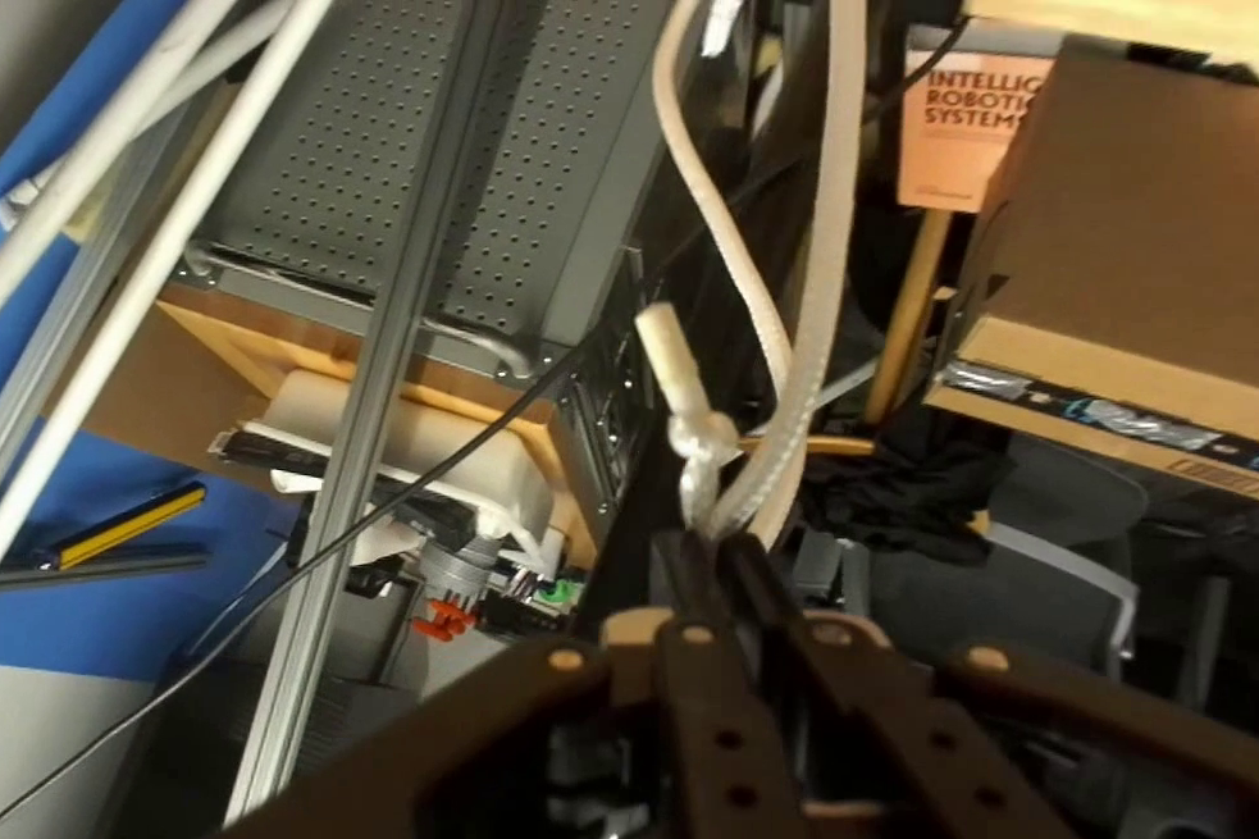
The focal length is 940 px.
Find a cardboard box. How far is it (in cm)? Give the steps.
Pixel: (1154, 334)
Opposite edges: (1136, 461), (1238, 87)
Apparent size = sqrt((1238 - 1136)^2 + (461 - 87)^2) = 388 px
True size: about 32.4 cm
Distance = focal length * true size / apparent size = 940 * 32.4 / 388 = 78.5 cm
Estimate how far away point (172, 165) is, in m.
1.298
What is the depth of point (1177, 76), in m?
0.790
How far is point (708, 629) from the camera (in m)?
0.129
